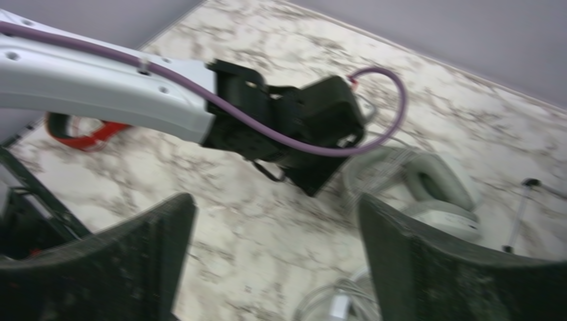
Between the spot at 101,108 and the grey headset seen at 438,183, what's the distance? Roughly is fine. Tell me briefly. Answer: ~17 inches
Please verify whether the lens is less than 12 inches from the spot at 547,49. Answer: No.
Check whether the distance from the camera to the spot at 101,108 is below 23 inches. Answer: Yes.
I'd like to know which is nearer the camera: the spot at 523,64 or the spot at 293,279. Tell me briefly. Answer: Closer: the spot at 293,279
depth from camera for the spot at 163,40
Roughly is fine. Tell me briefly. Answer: About 29 inches from the camera.
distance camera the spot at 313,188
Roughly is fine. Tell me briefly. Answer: Roughly 17 inches.
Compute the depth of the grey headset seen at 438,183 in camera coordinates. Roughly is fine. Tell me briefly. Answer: Around 17 inches.
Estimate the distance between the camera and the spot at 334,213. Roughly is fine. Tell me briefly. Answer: Approximately 19 inches.
